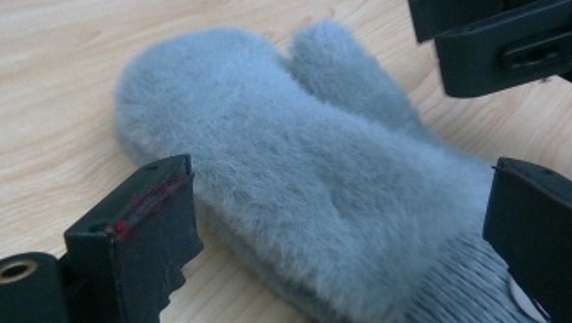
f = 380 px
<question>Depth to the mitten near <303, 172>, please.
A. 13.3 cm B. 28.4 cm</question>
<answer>A</answer>
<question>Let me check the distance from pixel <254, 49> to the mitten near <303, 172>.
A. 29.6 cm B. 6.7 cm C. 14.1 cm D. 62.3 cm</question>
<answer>B</answer>
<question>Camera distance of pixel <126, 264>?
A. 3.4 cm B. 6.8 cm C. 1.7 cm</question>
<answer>B</answer>
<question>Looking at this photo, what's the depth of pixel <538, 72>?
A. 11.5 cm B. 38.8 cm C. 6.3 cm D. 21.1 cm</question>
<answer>A</answer>
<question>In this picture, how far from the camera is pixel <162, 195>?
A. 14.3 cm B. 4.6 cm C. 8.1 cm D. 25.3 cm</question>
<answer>C</answer>
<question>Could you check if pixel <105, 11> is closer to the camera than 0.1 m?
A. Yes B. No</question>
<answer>B</answer>
